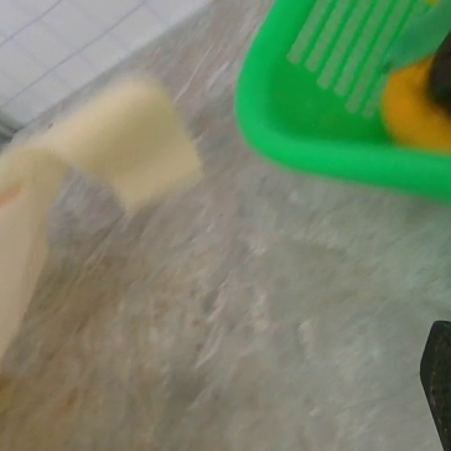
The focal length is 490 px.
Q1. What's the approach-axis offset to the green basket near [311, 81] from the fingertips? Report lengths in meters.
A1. around 0.193 meters

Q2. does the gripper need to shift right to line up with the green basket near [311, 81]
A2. yes

